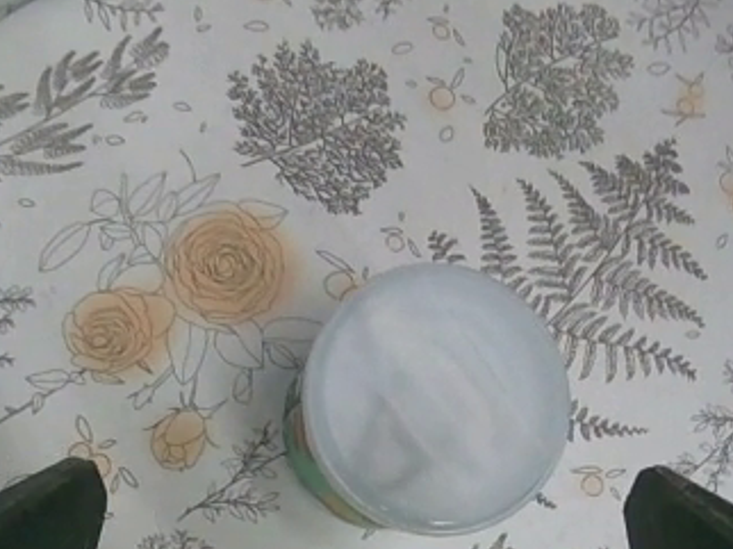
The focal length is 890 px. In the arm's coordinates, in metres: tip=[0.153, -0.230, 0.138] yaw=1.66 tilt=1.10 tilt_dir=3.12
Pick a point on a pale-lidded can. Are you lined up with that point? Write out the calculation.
Pale-lidded can: at (429, 397)
Spot straight below the gripper: (265, 524)
Error right in the image ≈ 0.031 m
Error up in the image ≈ 0.028 m
Image right, in the arm's axes = (cos(yaw), sin(yaw)) = (cos(1.66), sin(1.66)) = (-0.089, 0.996)
Image up, in the arm's axes = (-sin(yaw), cos(yaw)) = (-0.996, -0.089)
Move = error right × image right + error up × image up = 0.031 × (-0.089, 0.996) + 0.028 × (-0.996, -0.089) = (-0.031, 0.028) m
Target = tip + move = (0.153, -0.230) + (-0.031, 0.028) = (0.122, -0.202) m
Distance to move = √((-0.031)² + 0.028²) = 0.042 m
Lined up (within 0.02 m)? 0.042 ≥ 0.02, so no
